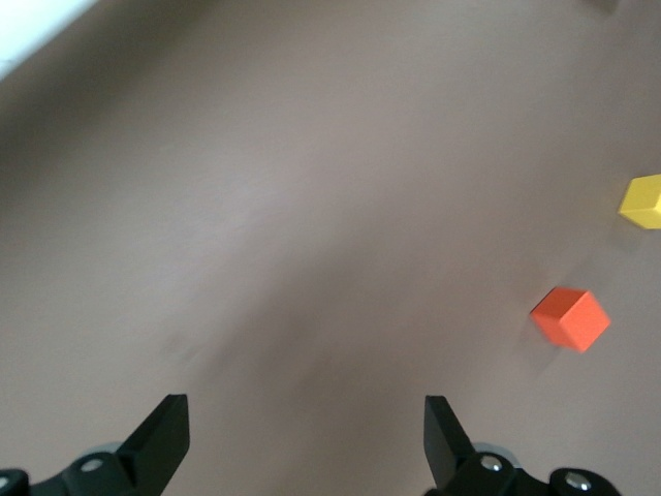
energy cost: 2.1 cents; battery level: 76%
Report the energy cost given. The energy cost is 2.1 cents.
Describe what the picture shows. The picture shows a plain greyish-brown surface with an orange-red cube and a yellow block on the right, two black gripper fingers at the bottom, and a bright patch in the top left corner.
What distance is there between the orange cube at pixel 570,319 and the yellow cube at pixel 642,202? 187 millimeters
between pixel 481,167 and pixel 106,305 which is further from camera pixel 481,167
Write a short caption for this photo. A robot gripper reaches over a plain surface with two bright blocks off to the right.
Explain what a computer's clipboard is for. A clipboard temporarily holds copied or cut data so that it can be pasted elsewhere.
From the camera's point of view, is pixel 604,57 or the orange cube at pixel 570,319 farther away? pixel 604,57
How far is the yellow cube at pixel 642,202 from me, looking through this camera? 487 millimeters
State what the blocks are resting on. The blocks are resting on a plain greyish-brown surface.
